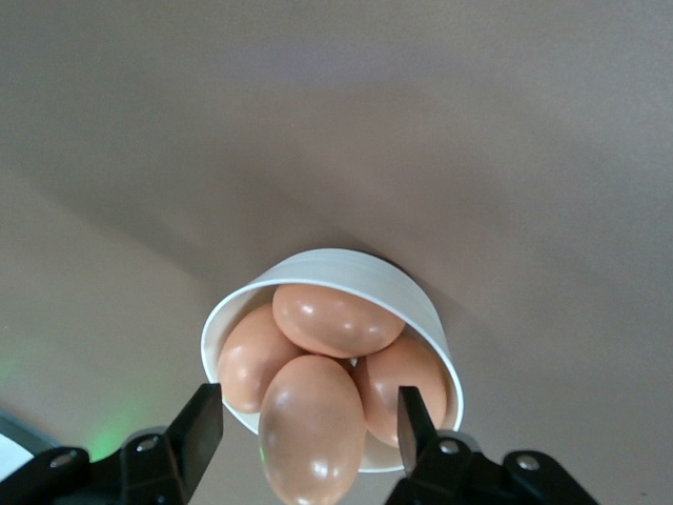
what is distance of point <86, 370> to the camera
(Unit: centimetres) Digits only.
31
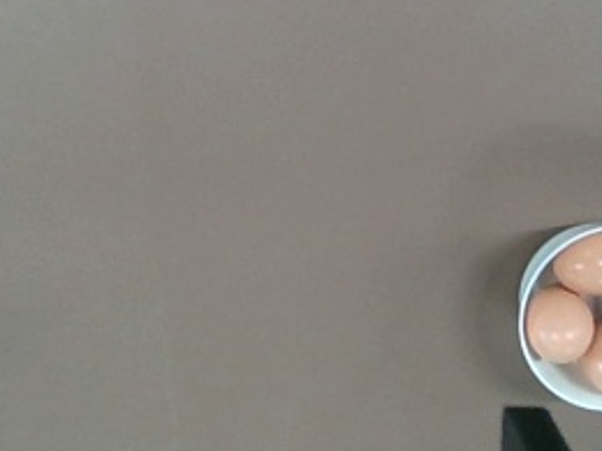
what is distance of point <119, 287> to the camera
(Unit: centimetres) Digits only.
59
